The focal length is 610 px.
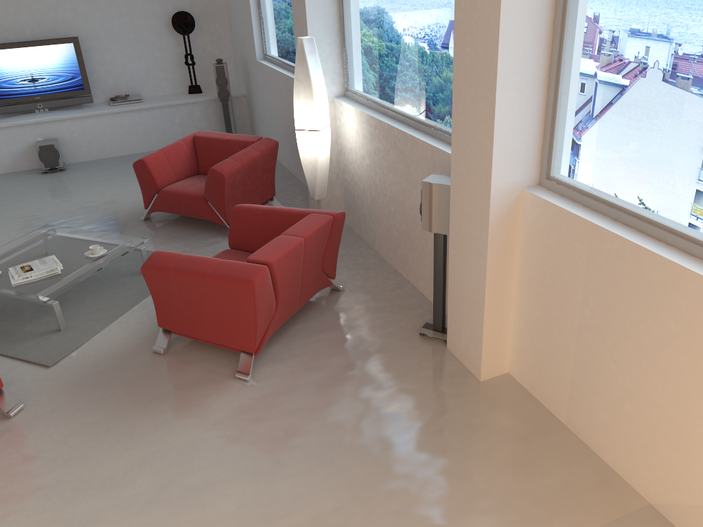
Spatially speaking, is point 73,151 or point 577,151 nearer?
point 577,151

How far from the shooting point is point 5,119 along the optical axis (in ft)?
26.4

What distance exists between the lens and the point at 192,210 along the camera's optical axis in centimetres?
585

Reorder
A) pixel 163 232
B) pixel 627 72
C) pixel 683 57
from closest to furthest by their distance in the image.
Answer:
1. pixel 683 57
2. pixel 627 72
3. pixel 163 232

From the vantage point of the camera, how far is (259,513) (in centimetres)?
290

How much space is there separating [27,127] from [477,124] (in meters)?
6.99

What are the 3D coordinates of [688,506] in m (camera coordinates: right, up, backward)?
(1.45, -1.05, -2.62)

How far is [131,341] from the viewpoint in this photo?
429cm

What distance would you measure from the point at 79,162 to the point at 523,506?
760 cm

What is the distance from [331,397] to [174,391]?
3.23ft

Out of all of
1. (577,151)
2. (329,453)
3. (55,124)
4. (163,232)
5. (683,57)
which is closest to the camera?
(683,57)

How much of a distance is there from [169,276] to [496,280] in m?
2.01

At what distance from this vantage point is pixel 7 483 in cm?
315

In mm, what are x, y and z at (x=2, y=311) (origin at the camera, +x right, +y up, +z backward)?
(-2723, -378, -4750)

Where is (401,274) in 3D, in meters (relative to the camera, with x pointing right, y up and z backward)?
(0.41, -0.09, -4.97)

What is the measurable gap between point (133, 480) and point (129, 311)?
1.82 meters

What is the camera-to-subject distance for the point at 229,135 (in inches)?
251

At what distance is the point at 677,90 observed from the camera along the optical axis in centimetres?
237

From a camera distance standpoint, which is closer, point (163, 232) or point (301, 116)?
point (301, 116)

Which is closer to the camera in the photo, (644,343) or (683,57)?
(683,57)

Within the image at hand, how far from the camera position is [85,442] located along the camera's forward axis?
3400 millimetres

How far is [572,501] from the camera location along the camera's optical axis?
113 inches

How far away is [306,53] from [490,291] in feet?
8.53
